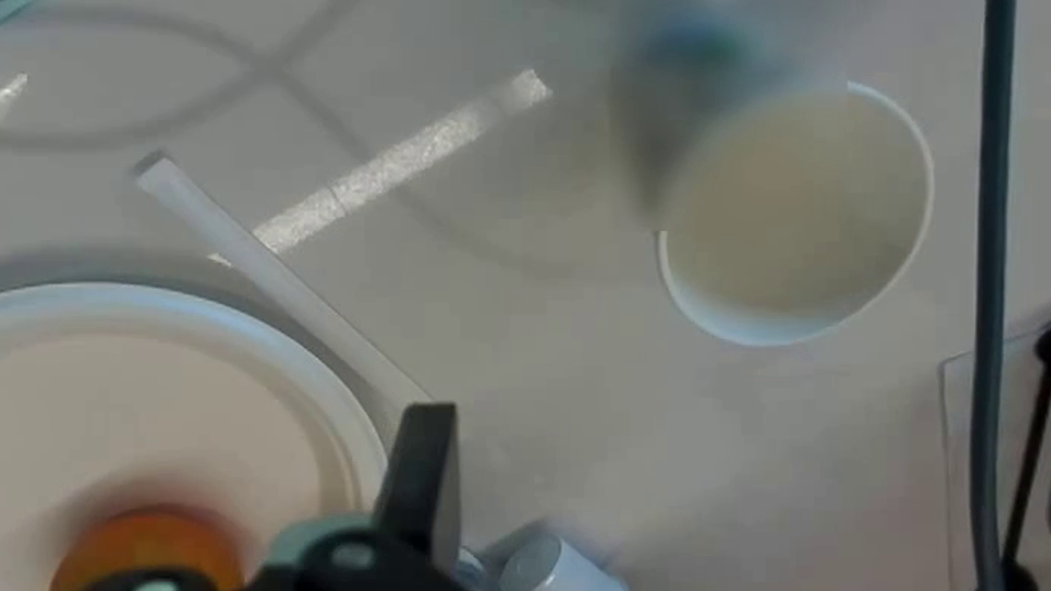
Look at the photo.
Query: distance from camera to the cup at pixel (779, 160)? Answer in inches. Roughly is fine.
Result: Roughly 13 inches.
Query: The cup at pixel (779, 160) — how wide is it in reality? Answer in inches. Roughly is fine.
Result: Roughly 3 inches.
